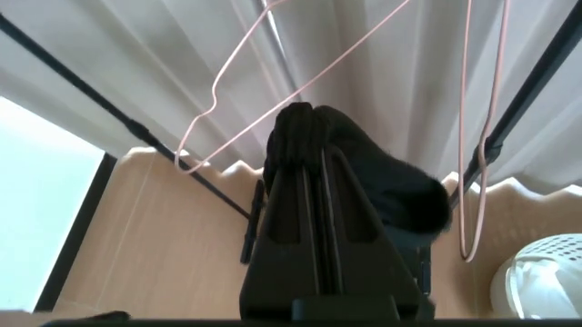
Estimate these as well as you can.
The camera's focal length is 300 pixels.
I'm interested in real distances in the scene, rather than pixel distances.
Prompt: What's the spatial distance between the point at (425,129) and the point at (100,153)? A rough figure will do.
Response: Approximately 1767 mm

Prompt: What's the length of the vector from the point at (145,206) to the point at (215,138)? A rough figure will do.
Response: Approximately 745 mm

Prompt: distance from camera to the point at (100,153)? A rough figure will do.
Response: Approximately 1737 mm

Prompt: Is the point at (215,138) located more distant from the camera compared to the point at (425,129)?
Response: Yep

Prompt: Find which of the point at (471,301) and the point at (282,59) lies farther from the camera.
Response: The point at (471,301)

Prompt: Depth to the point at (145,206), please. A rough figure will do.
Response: Approximately 1587 mm

